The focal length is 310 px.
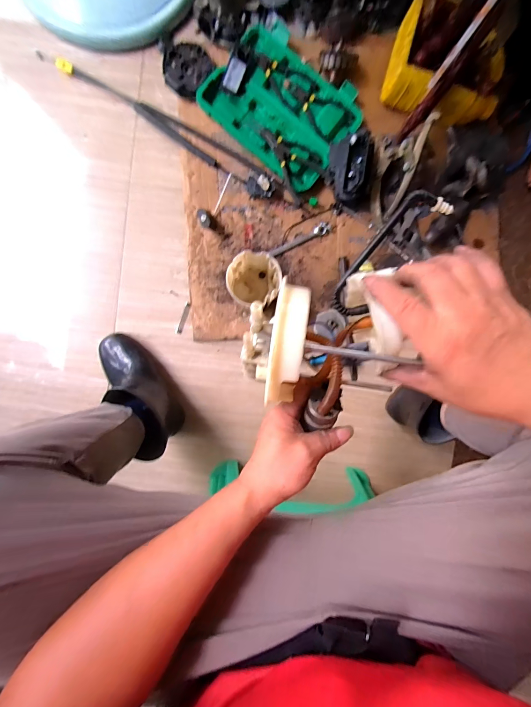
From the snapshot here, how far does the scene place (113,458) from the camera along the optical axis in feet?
1.370

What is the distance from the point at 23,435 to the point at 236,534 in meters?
0.233

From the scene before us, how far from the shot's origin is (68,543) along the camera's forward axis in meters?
0.269

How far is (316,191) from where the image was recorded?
680 millimetres

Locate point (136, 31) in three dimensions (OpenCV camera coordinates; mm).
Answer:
(-281, -705, 682)

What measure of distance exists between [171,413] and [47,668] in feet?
1.432

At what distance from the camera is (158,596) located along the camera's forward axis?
9.50 inches

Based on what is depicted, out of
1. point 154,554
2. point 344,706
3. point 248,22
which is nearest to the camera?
point 344,706

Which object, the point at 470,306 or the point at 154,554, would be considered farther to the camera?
the point at 154,554

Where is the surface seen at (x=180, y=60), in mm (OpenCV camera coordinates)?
(-178, -612, 652)

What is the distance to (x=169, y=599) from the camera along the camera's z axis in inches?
9.55

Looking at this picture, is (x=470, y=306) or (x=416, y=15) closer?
(x=470, y=306)

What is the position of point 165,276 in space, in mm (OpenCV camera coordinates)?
(-219, -169, 683)

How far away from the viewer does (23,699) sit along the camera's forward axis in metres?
0.211

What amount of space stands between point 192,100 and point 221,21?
5.97 inches

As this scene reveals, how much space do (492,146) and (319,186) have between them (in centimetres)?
36.3

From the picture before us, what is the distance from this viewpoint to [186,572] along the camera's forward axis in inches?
9.91

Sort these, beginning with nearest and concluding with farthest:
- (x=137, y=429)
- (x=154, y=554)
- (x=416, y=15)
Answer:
(x=154, y=554) → (x=137, y=429) → (x=416, y=15)

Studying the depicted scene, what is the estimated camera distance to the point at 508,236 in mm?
744

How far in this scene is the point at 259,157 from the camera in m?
0.668

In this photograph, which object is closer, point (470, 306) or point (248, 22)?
point (470, 306)

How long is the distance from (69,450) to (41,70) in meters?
0.838
